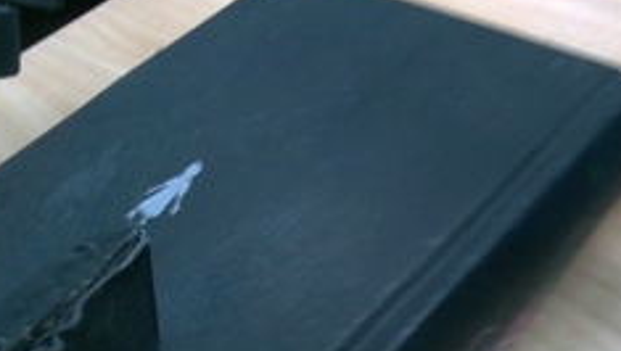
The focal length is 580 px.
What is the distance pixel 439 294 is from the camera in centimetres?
13.1

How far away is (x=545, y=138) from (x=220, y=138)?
0.329 ft

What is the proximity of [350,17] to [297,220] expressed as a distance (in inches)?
3.74

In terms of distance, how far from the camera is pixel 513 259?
5.60 inches

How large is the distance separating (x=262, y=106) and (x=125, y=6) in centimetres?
28.2

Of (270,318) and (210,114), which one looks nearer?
(270,318)

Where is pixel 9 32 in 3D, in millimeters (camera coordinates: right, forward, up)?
(-97, 197, 46)

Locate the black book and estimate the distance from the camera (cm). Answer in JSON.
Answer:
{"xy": [323, 162], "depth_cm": 17.0}

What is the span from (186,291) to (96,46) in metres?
0.30

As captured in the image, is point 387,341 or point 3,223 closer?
point 387,341

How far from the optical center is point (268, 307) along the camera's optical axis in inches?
5.52

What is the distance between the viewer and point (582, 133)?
6.05 inches

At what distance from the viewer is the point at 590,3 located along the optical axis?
28.7cm

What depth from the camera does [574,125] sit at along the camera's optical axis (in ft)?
0.51

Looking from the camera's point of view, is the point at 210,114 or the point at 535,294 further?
the point at 210,114

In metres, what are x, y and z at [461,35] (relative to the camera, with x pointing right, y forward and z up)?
(0.051, 0.193, 0.047)

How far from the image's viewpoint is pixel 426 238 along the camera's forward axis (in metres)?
0.14

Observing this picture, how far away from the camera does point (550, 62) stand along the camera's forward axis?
0.17m
